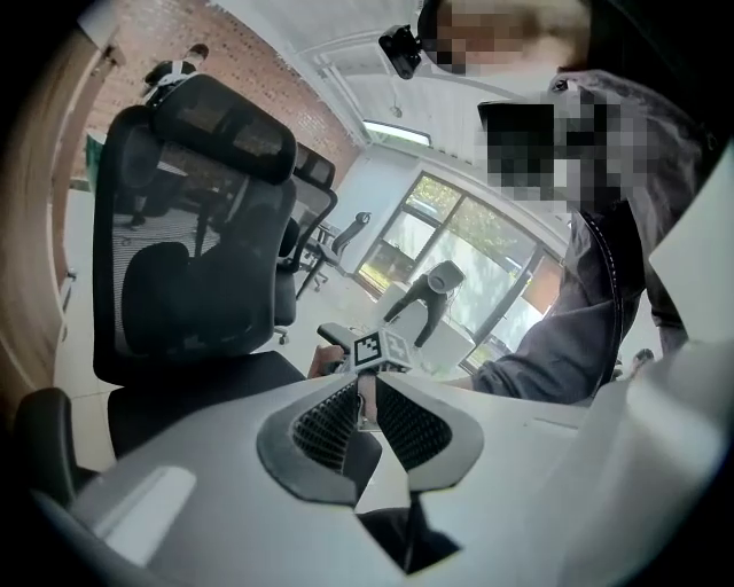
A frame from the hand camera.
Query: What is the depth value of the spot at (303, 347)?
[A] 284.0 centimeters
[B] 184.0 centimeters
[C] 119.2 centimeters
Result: C
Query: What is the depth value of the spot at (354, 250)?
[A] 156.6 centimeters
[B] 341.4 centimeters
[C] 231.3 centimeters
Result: B
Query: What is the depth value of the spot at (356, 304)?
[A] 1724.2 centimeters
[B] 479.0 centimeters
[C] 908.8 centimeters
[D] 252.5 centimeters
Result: D
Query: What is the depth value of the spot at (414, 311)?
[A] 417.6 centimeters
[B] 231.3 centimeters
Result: B
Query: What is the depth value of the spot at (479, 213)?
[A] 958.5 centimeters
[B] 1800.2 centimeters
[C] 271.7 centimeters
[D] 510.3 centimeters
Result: C
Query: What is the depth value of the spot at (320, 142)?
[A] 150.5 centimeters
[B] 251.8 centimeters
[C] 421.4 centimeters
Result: B
